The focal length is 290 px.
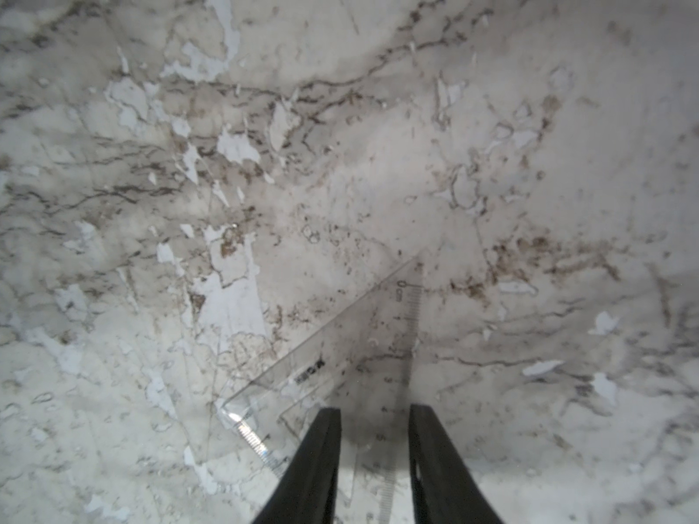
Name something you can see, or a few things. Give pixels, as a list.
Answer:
- clear triangular set square (354,349)

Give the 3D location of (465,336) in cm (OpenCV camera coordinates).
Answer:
(3.7, 2.1, 9.0)

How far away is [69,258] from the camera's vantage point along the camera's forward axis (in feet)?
0.336

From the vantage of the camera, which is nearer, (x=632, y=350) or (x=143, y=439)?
(x=632, y=350)

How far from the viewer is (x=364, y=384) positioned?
0.097 metres

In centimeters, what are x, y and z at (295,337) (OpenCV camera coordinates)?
(-1.7, 2.3, 9.7)

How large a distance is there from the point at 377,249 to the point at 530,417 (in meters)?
0.071

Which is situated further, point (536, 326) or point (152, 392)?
point (152, 392)

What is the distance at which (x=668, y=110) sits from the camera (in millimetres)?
72

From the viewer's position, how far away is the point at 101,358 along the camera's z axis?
10.8cm

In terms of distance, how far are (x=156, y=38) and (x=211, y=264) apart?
0.062 meters

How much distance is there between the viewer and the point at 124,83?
90 mm

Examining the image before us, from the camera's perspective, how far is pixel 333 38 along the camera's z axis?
0.265 feet

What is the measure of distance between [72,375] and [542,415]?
0.528 ft

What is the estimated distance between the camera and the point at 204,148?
9.0cm

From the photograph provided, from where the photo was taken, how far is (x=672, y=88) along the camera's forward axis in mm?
71

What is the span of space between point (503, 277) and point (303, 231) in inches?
2.42
